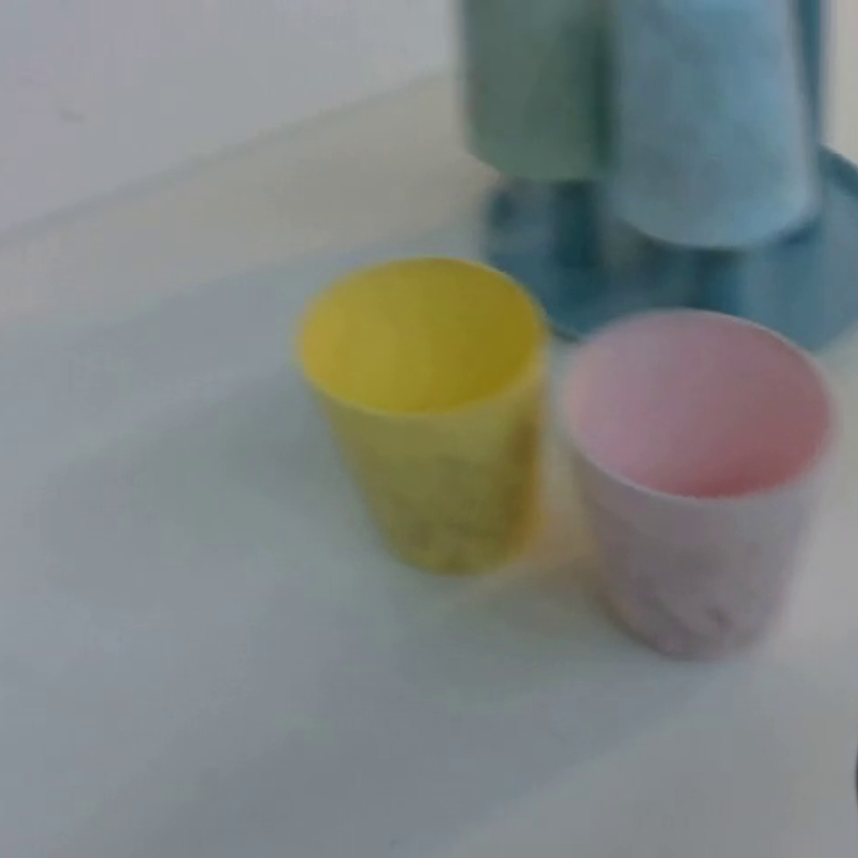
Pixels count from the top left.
Give the depth of the yellow cup at (x=419, y=349) relative to the camera.
38.6 cm
Give the depth of the pale pink cup at (x=698, y=415) relative to the camera.
35.2 cm
How wide should I open the fingers to get around the pale pink cup at (x=698, y=415)?
7.0 cm
Could a parallel gripper set to 5 cm close around the yellow cup at (x=419, y=349)?
no
What is the maximum extent of the pale pink cup at (x=698, y=415)?
10.8 cm
length the yellow cup at (x=419, y=349) please
10.6 cm
